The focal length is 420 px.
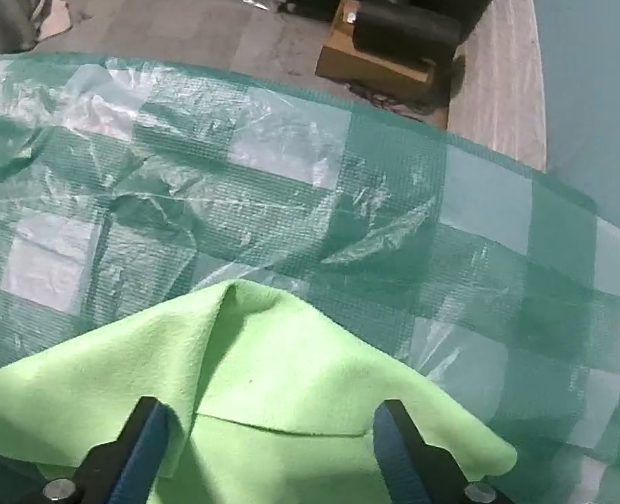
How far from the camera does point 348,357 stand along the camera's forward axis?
115 millimetres

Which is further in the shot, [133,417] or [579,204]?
[579,204]

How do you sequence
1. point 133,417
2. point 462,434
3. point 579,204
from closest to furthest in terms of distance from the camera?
point 133,417 → point 462,434 → point 579,204

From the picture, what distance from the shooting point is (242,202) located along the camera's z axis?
12.7cm

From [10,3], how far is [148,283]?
1.18 m

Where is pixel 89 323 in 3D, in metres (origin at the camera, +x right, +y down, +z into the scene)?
(-0.068, 0.021, 0.117)

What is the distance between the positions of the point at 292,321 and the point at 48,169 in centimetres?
9.8

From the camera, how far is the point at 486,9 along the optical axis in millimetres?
752

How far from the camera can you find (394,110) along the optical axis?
92.3 centimetres

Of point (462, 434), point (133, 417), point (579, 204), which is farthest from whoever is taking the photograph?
point (579, 204)

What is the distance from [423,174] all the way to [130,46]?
1.05 metres

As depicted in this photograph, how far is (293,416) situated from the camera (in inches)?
4.42

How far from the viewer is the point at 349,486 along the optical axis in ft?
0.36

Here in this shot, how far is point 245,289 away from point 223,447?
0.152 ft

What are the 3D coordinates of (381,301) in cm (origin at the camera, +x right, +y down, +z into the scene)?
(2.1, 1.4, 12.4)

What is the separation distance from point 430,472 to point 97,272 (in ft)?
0.36

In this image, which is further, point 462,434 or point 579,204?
point 579,204

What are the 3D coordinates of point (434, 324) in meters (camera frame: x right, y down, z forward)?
(0.038, 0.021, 0.124)

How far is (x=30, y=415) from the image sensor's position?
0.10 m

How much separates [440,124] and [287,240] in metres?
0.91

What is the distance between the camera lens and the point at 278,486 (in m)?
0.11

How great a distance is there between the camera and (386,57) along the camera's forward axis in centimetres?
84.6
